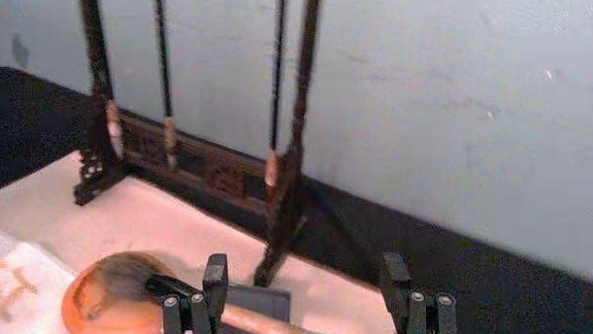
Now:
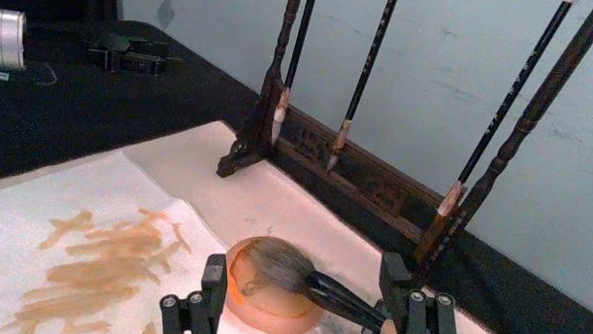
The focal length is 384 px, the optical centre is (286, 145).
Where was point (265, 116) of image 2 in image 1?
[105, 133]
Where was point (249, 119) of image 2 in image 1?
[89, 142]
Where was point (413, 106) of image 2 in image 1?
[259, 85]
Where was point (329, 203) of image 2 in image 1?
[196, 201]
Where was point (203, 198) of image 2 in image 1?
[57, 233]
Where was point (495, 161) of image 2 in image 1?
[293, 121]
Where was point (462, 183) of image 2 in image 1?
[274, 150]
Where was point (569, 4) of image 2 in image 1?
out of view
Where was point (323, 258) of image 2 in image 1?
[186, 257]
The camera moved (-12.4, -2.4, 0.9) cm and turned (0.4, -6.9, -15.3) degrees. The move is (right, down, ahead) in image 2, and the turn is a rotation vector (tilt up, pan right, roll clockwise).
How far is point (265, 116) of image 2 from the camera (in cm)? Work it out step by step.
In image 1: (105, 133)
Lens distortion: small
Corrected for the turn = (105, 133) rotated by (-0.4, 6.9, 15.3) degrees = (167, 97)
Shift in x = 167 - 265 = -98 px
Pixels from centre = 167 - 286 = -119 px
Depth = (focal length * move right - pixels from centre * move ahead) / shift = (384 * (-12.4) - (-119) * 0.9) / (-98) = (-4761.6 - (-107.1)) / (-98) = -4654.5 / (-98) = 47.5 cm
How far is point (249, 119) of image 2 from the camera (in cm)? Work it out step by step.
In image 1: (89, 142)
Lens distortion: small
Corrected for the turn = (89, 142) rotated by (-0.4, 6.9, 15.3) degrees = (151, 101)
Shift in x = 151 - 249 = -98 px
Pixels from centre = 151 - 286 = -135 px
Depth = (focal length * move right - pixels from centre * move ahead) / shift = (384 * (-12.4) - (-135) * 0.9) / (-98) = (-4761.6 - (-121.5)) / (-98) = -4640.1 / (-98) = 47.3 cm
